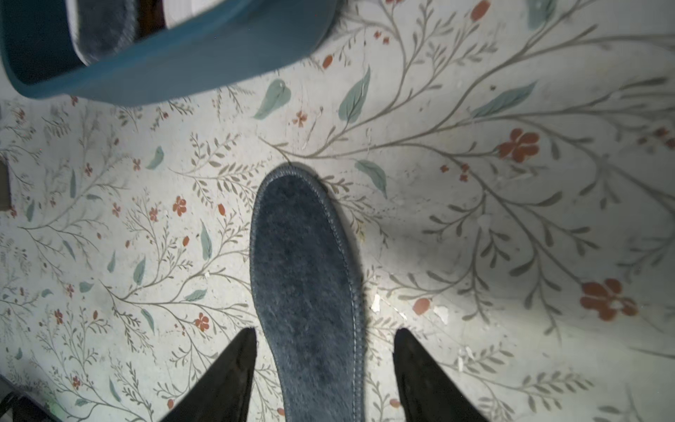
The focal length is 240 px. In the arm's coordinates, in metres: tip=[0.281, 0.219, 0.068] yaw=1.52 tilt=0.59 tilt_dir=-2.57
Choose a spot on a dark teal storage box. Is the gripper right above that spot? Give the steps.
Dark teal storage box: at (183, 65)
Where the gripper would land: (359, 297)
Error right in the picture ≈ -0.085 m
Error up in the picture ≈ 0.121 m
Picture right, in the arm's axes = (cos(yaw), sin(yaw)) = (cos(1.52), sin(1.52)) = (0.051, 0.999)
Picture up, in the arm's axes = (-sin(yaw), cos(yaw)) = (-0.999, 0.051)
Move = error right · picture right + error up · picture up = -0.085 · (0.051, 0.999) + 0.121 · (-0.999, 0.051) = (-0.125, -0.079) m
Target = tip + move = (0.281, 0.219) + (-0.125, -0.079) = (0.156, 0.140) m
Length of the move = √((-0.125)² + (-0.079)²) = 0.148 m
Lined up (within 0.02 m)? 0.148 ≥ 0.02, so no
